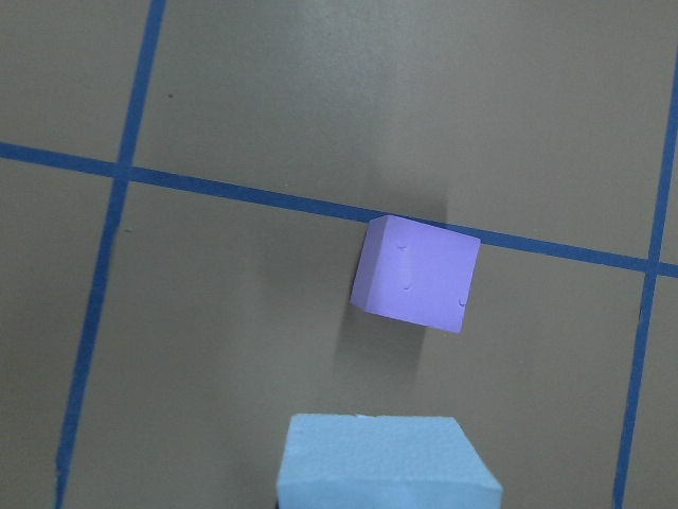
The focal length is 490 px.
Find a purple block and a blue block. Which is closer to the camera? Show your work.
Purple block: pixel (415, 273), depth: about 29.6 cm
Blue block: pixel (387, 464), depth: about 13.2 cm
Depths: 13.2 < 29.6
Closer: blue block
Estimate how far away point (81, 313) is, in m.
0.325
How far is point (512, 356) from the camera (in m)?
0.370
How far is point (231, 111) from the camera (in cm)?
34.1
